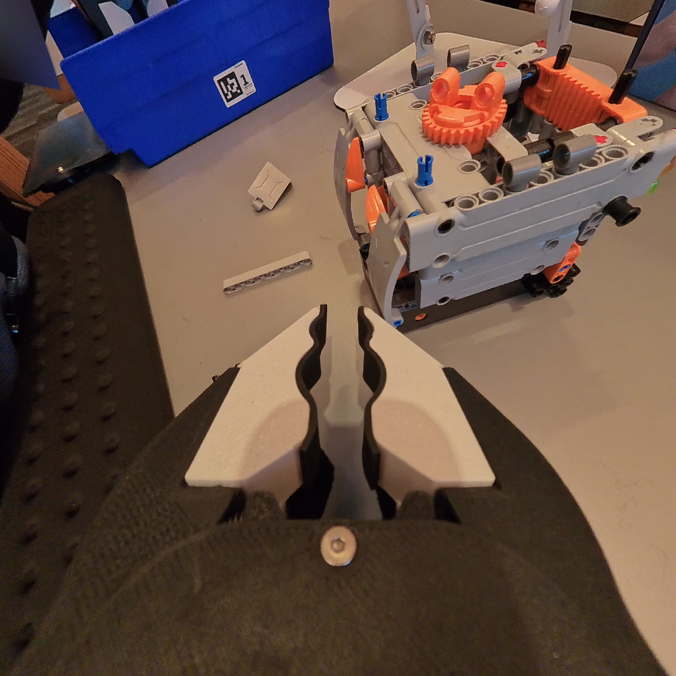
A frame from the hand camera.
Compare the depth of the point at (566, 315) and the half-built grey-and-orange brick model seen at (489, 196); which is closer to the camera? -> half-built grey-and-orange brick model seen at (489, 196)
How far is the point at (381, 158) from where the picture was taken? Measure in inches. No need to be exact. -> 5
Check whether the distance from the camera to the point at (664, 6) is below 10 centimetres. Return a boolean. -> False
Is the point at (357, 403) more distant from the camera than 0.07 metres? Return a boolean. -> True
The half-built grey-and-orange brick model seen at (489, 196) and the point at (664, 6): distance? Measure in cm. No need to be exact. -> 27
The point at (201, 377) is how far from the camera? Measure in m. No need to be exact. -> 0.20
